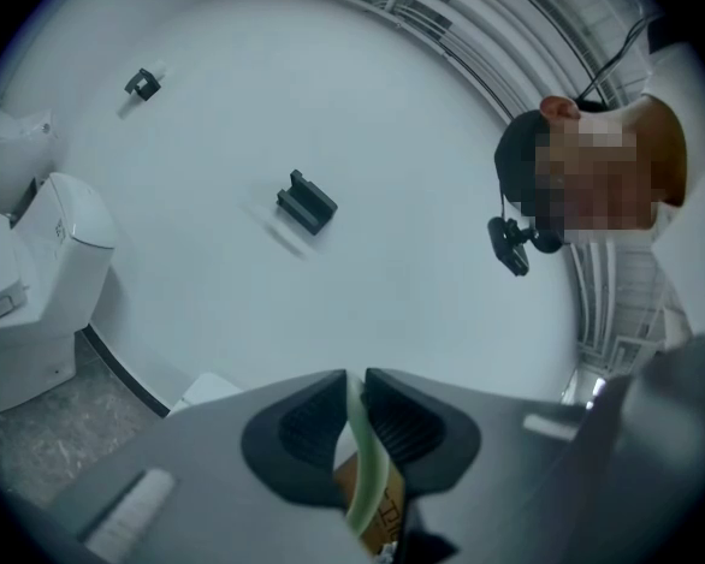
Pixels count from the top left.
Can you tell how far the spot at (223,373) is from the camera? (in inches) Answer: Roughly 20.1 inches.
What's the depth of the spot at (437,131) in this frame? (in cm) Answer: Roughly 65.9 centimetres.
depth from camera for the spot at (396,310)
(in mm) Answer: Roughly 649 millimetres.
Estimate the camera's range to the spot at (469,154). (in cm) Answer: Roughly 71.2 centimetres.
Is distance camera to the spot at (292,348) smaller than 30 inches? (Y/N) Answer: Y.
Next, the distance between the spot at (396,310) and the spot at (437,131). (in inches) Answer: Roughly 33.4 inches.
